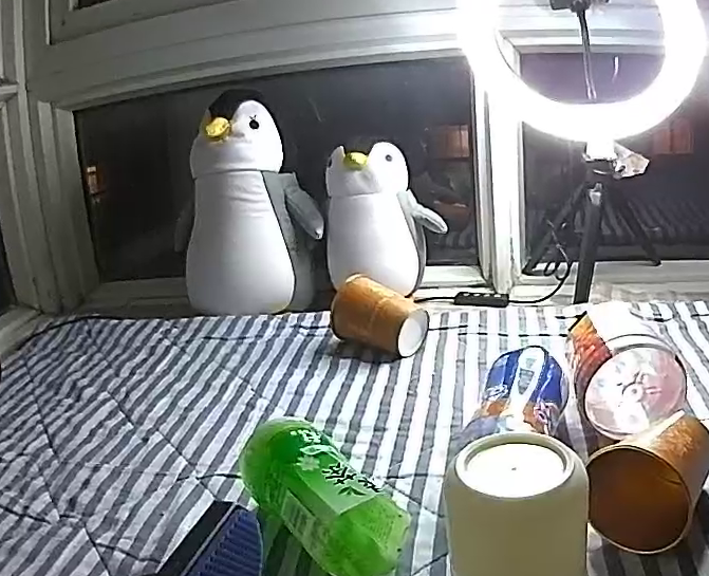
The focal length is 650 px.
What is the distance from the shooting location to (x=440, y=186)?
3.010 ft

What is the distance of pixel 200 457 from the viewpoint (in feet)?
1.790

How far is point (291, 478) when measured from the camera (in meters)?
0.403

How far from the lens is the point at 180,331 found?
32.60 inches

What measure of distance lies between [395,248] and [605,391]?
0.415m

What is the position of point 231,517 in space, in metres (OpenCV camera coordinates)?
(-0.024, 0.041, 0.113)

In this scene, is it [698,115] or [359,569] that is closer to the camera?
[359,569]

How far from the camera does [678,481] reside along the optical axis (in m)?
0.329

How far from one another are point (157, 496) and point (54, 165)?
0.716 m

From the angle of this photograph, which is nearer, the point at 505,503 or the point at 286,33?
the point at 505,503

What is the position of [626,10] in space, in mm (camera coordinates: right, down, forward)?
(312, -346, 693)

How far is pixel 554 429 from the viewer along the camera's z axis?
43.9 centimetres

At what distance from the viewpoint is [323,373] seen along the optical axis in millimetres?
678

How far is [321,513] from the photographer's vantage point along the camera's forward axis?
368 millimetres

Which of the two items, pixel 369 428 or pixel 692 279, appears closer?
pixel 369 428

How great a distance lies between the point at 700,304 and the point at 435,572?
0.503 meters

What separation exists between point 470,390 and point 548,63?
0.447 m

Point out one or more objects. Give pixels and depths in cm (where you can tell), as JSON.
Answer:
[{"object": "ring light", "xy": [582, 31]}, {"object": "orange tub", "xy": [628, 374], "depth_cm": 46.1}, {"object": "blue can", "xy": [522, 390], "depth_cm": 45.5}, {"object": "green bottle", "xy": [327, 501], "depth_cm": 37.2}, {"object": "brown paper cup", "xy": [654, 485], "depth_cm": 35.6}, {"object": "cream cup", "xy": [517, 543], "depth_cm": 28.6}]
